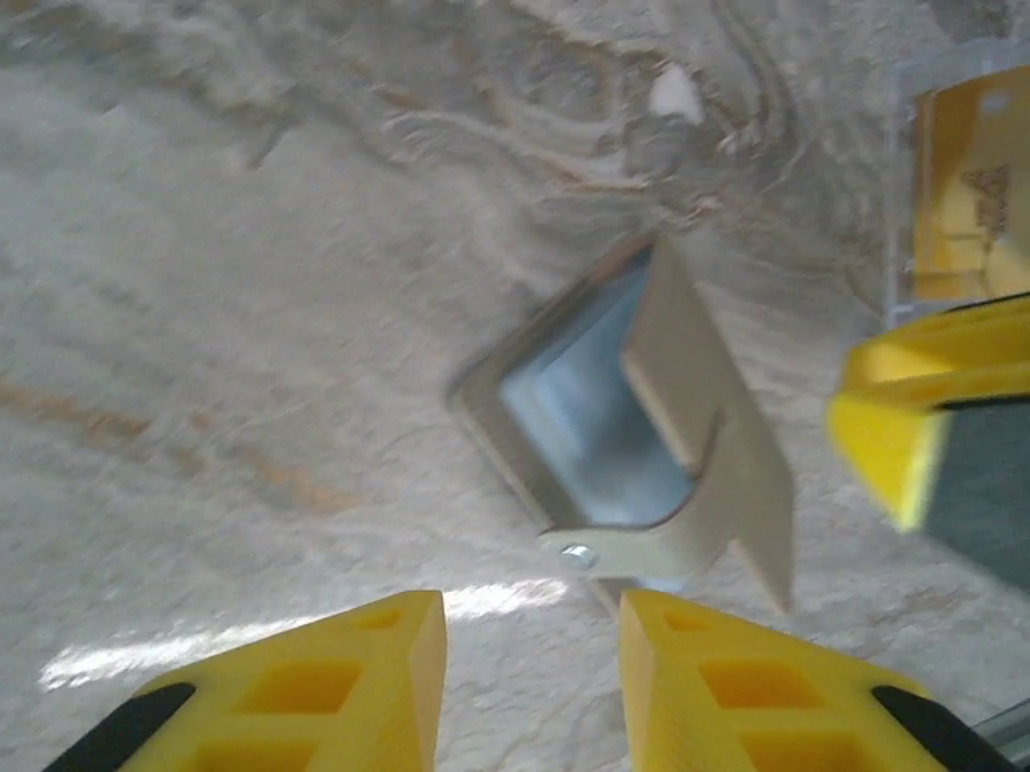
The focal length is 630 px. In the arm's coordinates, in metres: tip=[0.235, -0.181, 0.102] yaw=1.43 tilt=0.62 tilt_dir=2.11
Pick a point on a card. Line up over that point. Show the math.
Card: pixel (966, 193)
Spot straight below the gripper: (371, 493)
Gap right in the picture: about 0.236 m
Gap up in the picture: about 0.100 m
Picture right, in the arm's axes = (cos(yaw), sin(yaw)) = (cos(1.43), sin(1.43)) = (0.140, 0.990)
Picture up, in the arm's axes = (-sin(yaw), cos(yaw)) = (-0.990, 0.140)
Move = gap right * picture right + gap up * picture up = 0.236 * (0.140, 0.990) + 0.100 * (-0.990, 0.140) = (-0.066, 0.248) m
Goal = tip + move = (0.235, -0.181) + (-0.066, 0.248) = (0.169, 0.067) m
Distance to move = sqrt((-0.066)^2 + 0.248^2) = 0.257 m
Already lined up (within 0.02 m)? 0.257 >= 0.02, so no
